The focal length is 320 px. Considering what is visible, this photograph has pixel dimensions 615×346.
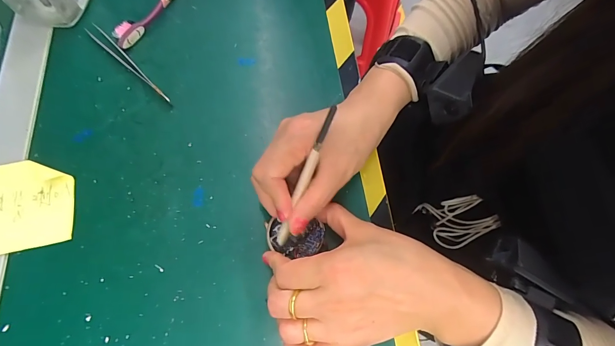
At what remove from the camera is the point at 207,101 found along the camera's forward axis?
303 mm

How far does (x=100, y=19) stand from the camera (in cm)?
32.8

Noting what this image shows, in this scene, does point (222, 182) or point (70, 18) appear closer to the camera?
point (222, 182)

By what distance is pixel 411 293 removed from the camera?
200 millimetres

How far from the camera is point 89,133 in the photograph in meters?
0.286

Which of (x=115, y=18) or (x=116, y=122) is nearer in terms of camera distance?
(x=116, y=122)

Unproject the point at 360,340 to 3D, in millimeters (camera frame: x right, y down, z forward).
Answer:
(34, 108, 207)

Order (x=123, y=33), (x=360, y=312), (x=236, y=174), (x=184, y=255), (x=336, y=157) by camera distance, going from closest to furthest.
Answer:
(x=360, y=312), (x=336, y=157), (x=184, y=255), (x=236, y=174), (x=123, y=33)

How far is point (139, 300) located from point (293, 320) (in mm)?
120

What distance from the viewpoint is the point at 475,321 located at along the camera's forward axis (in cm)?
20.3

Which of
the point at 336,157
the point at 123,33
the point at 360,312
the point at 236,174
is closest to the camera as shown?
the point at 360,312

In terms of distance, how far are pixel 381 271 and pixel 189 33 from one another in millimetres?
289

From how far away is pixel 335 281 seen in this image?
0.641 ft

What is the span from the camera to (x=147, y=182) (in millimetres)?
271

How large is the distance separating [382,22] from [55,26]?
911 mm

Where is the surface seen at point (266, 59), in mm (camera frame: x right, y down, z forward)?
(-41, -112, 318)

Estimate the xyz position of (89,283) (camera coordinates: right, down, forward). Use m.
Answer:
(-0.164, 0.083, 0.241)

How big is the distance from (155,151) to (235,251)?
11.5 centimetres

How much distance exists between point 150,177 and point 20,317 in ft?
0.430

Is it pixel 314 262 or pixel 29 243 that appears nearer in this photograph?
pixel 314 262

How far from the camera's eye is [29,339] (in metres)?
0.226

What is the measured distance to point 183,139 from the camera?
284mm

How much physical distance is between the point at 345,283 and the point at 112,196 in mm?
203
